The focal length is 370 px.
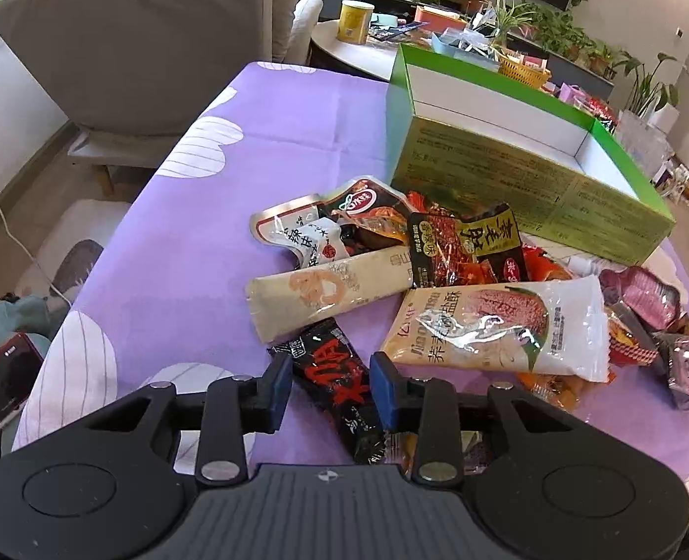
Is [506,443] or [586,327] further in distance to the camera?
[586,327]

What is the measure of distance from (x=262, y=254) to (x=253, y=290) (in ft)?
0.116

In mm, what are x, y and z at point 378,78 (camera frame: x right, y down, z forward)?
(76, -428, 707)

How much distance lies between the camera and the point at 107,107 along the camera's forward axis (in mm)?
652

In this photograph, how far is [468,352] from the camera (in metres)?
0.155

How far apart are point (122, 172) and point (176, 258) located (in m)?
0.999

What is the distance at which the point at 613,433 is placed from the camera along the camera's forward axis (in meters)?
0.177

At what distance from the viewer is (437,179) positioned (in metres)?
0.254

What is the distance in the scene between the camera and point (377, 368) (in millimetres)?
128

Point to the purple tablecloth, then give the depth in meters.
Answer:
[278, 141], 0.291 meters

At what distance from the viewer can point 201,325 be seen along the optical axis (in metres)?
0.177

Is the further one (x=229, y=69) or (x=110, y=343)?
(x=229, y=69)

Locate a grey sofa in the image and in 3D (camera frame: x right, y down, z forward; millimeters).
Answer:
[139, 38], at (-343, -412, 462)

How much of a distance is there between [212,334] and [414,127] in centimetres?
17.5

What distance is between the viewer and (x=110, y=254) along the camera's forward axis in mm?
191

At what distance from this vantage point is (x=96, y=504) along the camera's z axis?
1.66 inches

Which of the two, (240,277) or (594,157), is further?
(594,157)

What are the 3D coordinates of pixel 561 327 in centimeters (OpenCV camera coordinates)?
(9.2, 2.0, 13.7)

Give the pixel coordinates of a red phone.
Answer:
(0,380)

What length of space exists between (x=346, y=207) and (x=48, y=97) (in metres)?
1.307
